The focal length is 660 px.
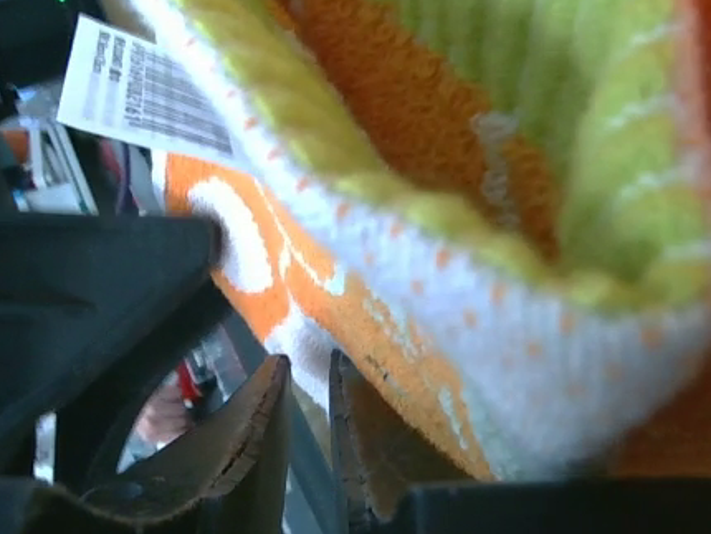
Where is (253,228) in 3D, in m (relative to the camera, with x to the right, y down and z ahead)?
(-0.023, -0.009, 0.149)

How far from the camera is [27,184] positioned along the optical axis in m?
2.213

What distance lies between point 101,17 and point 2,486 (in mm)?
437

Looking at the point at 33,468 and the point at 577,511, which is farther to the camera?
the point at 33,468

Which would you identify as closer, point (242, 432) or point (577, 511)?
point (577, 511)

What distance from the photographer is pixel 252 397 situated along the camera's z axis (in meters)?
0.118

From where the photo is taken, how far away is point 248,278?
0.160 m

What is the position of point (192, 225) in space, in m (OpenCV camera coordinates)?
(-0.039, -0.010, 0.157)

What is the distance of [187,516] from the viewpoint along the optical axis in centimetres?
6.5

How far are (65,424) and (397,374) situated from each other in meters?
0.145

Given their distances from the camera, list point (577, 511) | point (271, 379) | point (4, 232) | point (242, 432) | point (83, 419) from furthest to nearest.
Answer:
point (83, 419) > point (4, 232) > point (271, 379) > point (242, 432) > point (577, 511)

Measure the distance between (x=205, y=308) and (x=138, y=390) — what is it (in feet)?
0.124

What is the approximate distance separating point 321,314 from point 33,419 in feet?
0.273

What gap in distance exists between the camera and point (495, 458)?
0.090 m

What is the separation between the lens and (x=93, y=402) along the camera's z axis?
0.211 meters

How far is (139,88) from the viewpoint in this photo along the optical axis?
0.157 metres

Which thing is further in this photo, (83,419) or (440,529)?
(83,419)

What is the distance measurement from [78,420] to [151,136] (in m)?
0.111

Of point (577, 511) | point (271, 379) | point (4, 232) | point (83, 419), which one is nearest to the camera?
point (577, 511)

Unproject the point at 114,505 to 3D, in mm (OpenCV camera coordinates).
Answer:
(-25, 24, 65)

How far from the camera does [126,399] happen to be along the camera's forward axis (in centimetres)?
21.1

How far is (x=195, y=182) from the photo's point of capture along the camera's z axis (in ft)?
0.522
